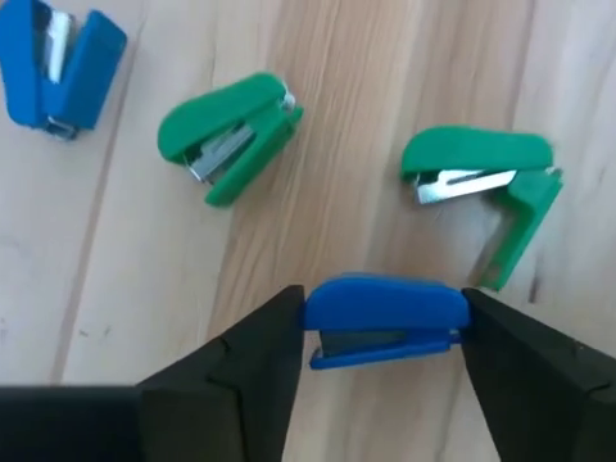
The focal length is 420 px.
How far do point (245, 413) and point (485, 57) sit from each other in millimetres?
116

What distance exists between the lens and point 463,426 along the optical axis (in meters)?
0.117

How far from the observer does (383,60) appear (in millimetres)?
126

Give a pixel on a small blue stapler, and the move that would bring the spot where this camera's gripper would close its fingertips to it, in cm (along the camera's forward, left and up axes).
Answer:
[385, 321], offset (-0.9, 0.2, -0.2)

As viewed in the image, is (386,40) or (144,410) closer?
(144,410)

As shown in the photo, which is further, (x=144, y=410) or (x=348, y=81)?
(x=348, y=81)

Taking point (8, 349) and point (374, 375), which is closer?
point (374, 375)

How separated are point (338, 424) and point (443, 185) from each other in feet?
0.251

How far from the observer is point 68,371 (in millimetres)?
140

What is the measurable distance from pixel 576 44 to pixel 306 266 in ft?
0.341

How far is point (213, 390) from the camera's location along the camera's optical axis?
59 mm

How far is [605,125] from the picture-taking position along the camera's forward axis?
0.372ft

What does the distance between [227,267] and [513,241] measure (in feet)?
0.277

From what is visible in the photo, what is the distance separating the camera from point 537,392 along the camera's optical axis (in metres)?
0.065

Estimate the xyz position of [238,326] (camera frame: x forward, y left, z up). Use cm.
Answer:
(8.1, 1.3, -1.8)

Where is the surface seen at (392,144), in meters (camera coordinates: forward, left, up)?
(0.124, -0.026, 0.026)

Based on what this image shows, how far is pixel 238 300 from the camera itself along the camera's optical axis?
13.1 centimetres

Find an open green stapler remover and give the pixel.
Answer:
[478, 148]

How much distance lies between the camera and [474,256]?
0.389 feet
